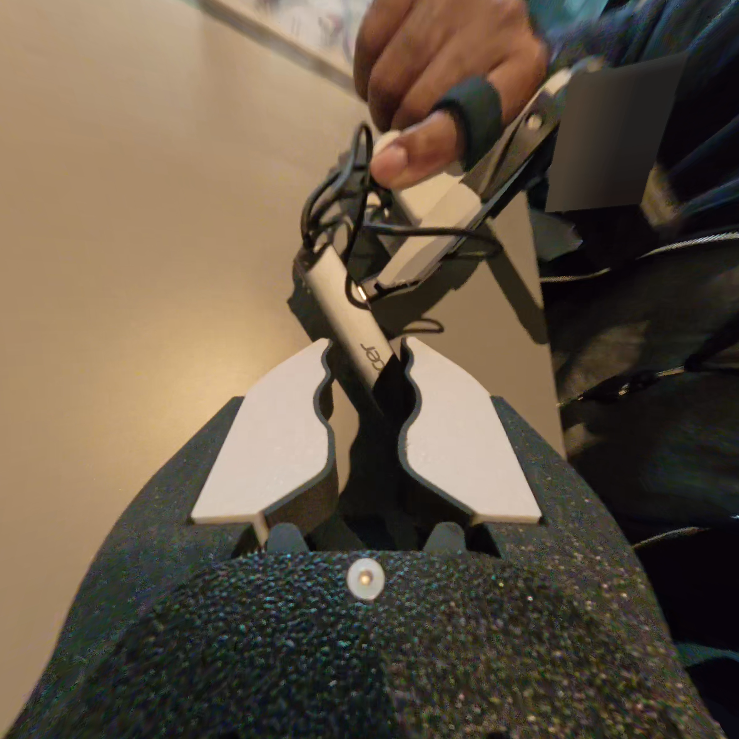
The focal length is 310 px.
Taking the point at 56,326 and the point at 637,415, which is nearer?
the point at 56,326

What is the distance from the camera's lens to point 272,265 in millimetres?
175

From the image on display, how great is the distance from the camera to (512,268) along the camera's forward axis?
269 millimetres

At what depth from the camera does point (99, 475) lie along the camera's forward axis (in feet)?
0.376

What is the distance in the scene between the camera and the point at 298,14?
23.8 centimetres

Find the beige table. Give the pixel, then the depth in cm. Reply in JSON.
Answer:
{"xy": [140, 240], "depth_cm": 15.0}

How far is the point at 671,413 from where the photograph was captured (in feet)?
0.742

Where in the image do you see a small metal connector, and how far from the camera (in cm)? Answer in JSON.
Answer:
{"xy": [361, 294], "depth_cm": 14.8}

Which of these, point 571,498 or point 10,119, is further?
point 10,119

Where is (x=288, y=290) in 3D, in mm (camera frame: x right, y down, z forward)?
(-46, -45, 174)

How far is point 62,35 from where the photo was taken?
0.171m

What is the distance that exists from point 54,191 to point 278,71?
0.187 meters

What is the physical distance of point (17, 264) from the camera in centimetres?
12.7

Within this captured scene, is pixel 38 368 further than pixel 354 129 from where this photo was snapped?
No

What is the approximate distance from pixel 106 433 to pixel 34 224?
0.324ft

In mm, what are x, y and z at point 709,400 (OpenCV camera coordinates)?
(232, 21, 211)

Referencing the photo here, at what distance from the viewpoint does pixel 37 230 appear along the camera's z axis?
5.28 inches

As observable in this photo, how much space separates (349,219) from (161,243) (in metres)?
0.107

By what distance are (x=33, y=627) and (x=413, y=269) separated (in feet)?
0.610
